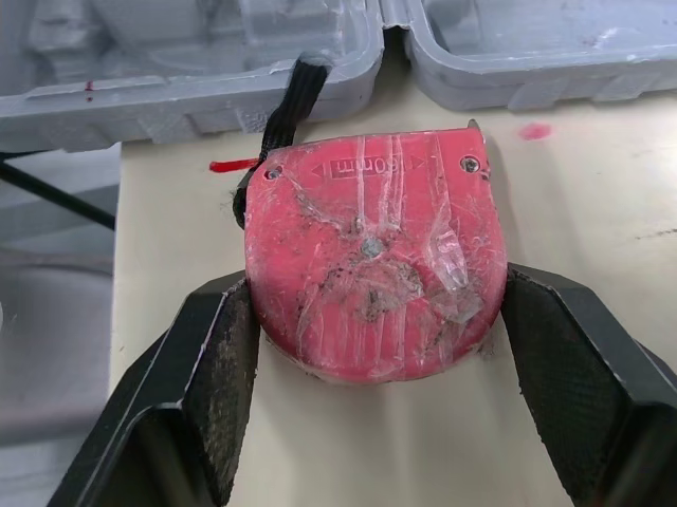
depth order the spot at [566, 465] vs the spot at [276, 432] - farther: The spot at [276, 432]
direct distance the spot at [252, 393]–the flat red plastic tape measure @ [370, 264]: 38mm
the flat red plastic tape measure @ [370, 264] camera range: 86mm
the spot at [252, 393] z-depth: 89mm
